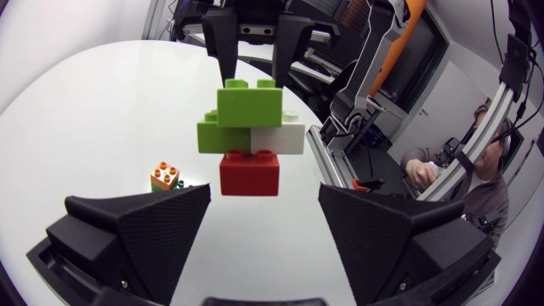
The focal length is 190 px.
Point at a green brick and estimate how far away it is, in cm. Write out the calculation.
Pixel: (248, 105)
Opposite edges: (217, 103), (281, 103)
Size in the image = 281 - 217 = 64 px
Physical size ≈ 3.2 cm
Distance = focal length · physical size / size in the image = 190 · 3.2 / 64 = 9.5 cm
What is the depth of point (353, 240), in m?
0.07
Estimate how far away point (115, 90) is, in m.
0.36
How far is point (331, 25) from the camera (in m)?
0.16
